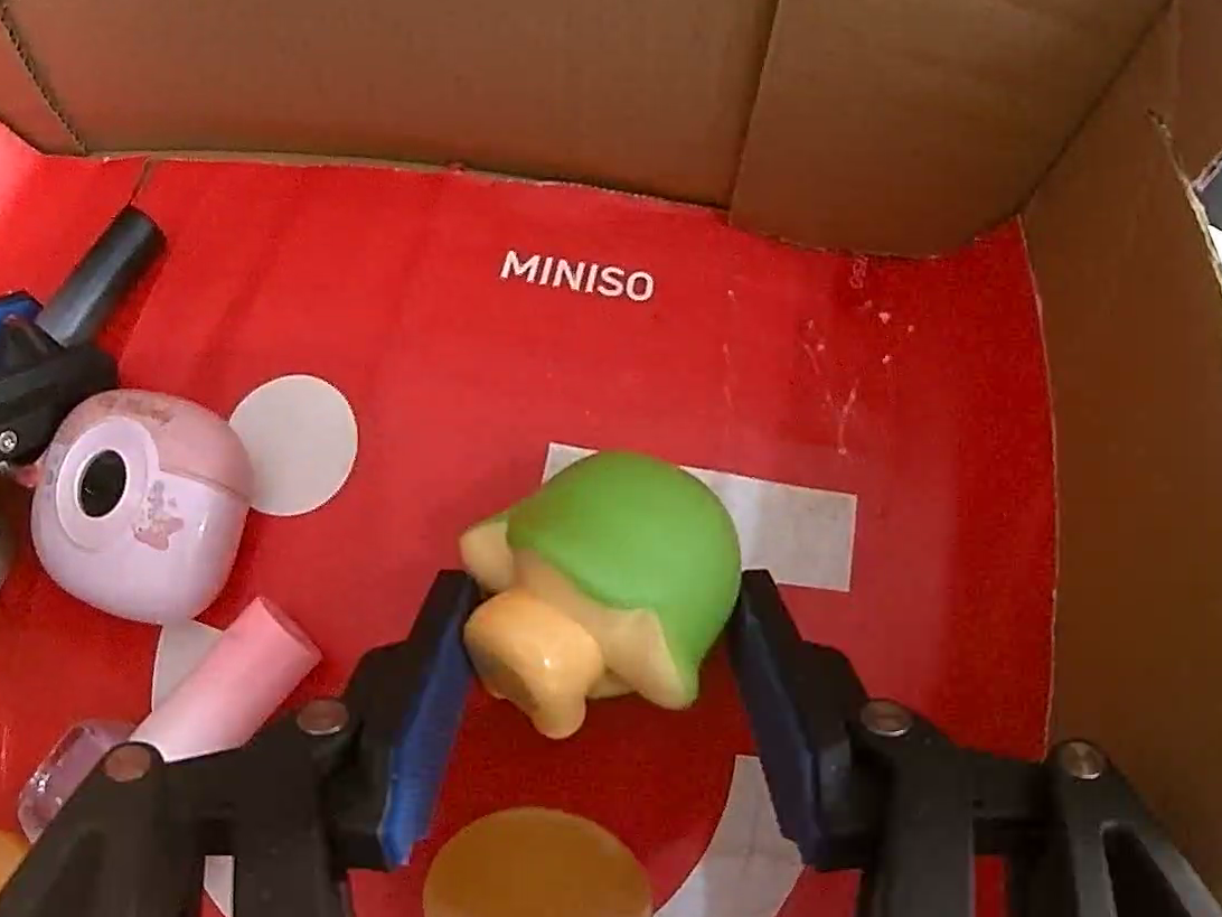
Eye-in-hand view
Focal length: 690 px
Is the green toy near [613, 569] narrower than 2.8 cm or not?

No.

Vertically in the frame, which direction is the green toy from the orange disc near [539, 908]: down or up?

Up.

